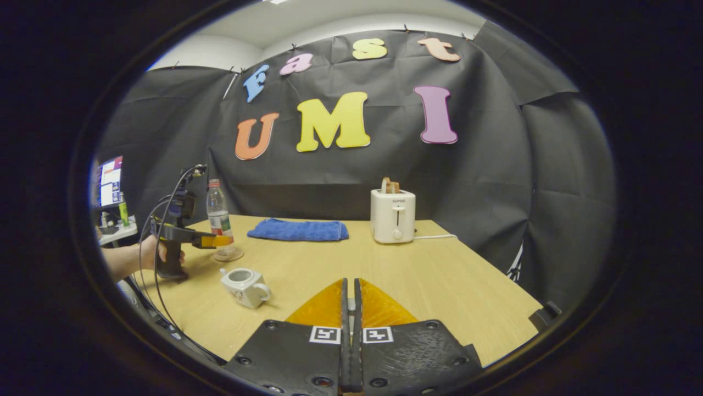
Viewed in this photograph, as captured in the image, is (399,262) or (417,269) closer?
(417,269)

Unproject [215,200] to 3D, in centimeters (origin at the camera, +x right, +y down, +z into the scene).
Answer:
(-34.2, -0.6, 33.5)

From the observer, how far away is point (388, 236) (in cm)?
50.2

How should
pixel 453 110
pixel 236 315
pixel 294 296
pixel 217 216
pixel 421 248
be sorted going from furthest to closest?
1. pixel 453 110
2. pixel 421 248
3. pixel 217 216
4. pixel 294 296
5. pixel 236 315

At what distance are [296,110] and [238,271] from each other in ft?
2.917

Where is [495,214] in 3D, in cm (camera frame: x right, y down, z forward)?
(61.3, 5.9, 56.9)

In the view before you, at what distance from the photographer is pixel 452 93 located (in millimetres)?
528

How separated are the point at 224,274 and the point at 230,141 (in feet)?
3.548

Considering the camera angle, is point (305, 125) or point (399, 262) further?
point (305, 125)

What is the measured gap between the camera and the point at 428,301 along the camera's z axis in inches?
8.95

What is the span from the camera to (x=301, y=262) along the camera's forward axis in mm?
390

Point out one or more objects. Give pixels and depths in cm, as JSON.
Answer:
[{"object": "folded blue towel", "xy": [298, 230], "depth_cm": 59.5}, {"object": "small white teapot", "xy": [244, 286], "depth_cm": 18.6}, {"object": "bottle", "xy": [218, 215], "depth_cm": 33.6}, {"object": "pale wooden bench", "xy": [450, 275], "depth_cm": 29.7}, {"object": "white toaster", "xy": [392, 216], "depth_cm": 49.1}]

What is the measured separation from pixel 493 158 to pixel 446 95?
0.359 meters

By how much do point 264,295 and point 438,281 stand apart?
31.3 cm

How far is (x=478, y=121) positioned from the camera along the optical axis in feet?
1.725

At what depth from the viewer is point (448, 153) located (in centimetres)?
60.5

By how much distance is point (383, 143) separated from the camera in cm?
67.8
